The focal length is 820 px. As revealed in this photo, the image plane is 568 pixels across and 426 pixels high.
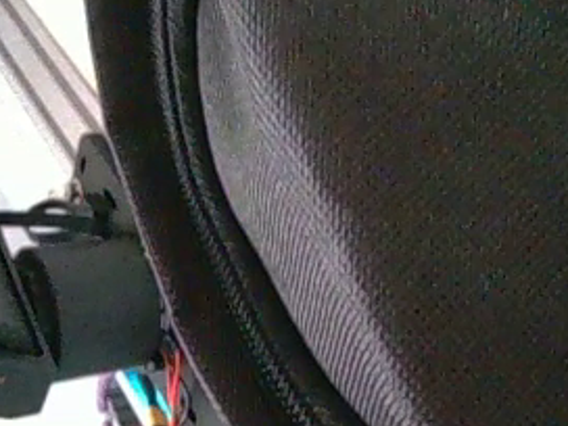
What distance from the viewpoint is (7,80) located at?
21.67 inches

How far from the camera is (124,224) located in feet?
1.333

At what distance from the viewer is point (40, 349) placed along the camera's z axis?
31.9 cm

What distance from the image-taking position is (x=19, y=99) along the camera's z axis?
53.2cm

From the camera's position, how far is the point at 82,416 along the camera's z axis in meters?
0.499
